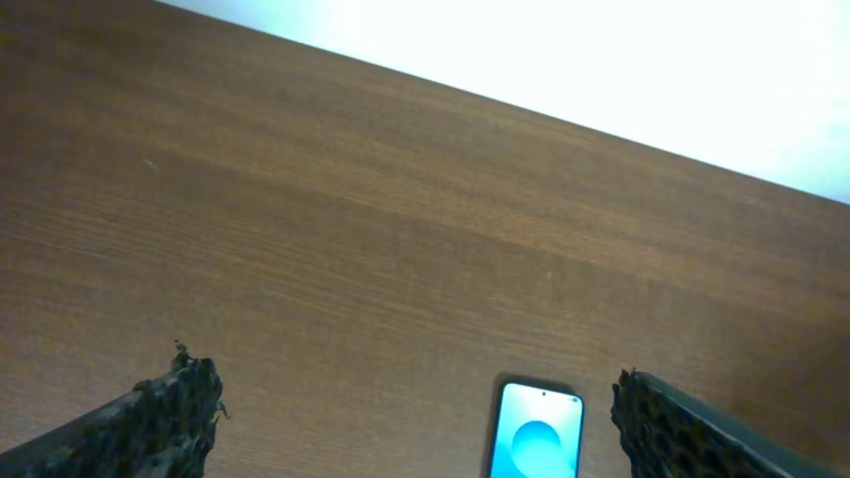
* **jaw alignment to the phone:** 9.4 centimeters right, then 24.4 centimeters down
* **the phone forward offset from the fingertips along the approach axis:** 18.0 centimeters
